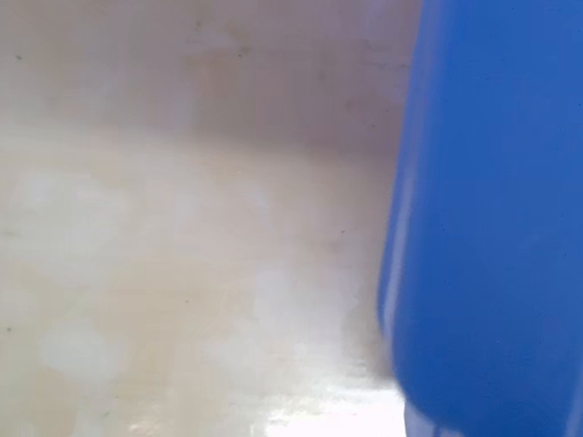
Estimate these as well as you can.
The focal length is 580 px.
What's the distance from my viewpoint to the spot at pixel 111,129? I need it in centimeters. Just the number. 14.2
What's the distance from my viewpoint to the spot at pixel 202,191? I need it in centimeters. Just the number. 14.6
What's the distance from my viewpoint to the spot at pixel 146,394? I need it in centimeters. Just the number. 16.2
